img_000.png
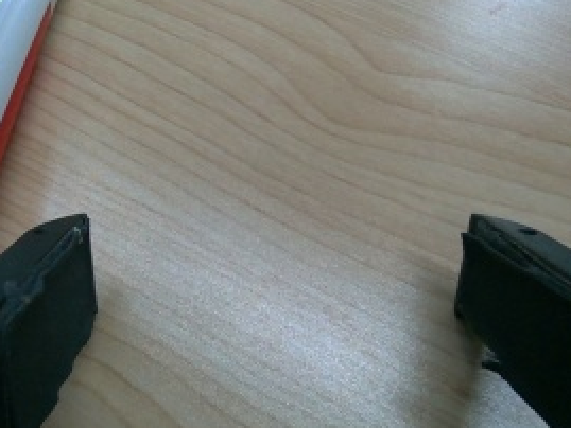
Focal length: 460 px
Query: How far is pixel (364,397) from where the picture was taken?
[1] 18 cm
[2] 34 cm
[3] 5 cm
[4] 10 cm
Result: 4
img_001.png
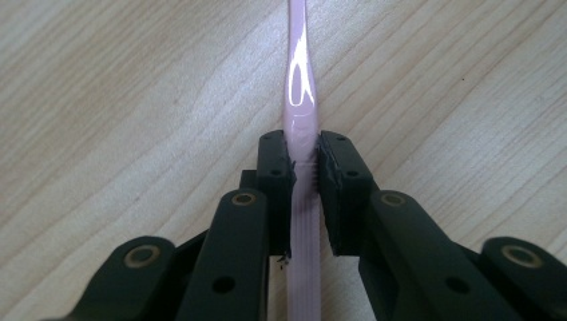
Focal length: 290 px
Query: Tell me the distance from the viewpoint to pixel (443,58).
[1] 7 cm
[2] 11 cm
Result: 2
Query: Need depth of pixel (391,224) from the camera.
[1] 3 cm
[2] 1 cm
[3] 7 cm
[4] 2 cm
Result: 3
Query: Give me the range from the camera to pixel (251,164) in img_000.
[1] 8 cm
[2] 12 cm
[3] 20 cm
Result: 2
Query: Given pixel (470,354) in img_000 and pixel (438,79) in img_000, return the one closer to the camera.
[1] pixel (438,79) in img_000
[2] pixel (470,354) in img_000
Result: 2
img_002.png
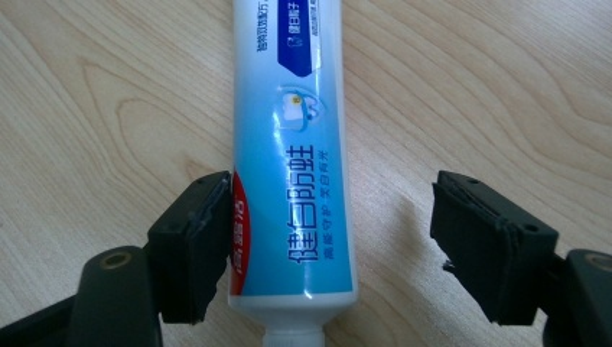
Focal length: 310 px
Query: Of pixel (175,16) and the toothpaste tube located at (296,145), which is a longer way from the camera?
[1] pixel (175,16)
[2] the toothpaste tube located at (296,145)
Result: 1
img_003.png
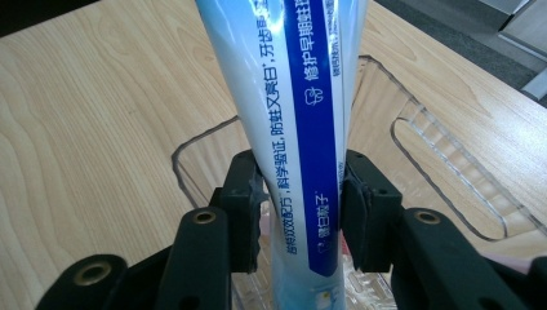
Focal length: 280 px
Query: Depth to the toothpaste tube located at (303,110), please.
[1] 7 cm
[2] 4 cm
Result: 1
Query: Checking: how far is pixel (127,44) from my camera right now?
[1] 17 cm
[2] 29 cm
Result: 2
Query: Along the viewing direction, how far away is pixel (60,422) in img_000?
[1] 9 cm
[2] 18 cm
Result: 1
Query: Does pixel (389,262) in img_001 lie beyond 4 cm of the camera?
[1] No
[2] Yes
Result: 2
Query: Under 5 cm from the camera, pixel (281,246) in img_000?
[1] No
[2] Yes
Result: 1
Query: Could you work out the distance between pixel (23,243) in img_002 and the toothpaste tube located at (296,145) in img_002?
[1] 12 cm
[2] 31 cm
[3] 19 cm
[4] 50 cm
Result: 1
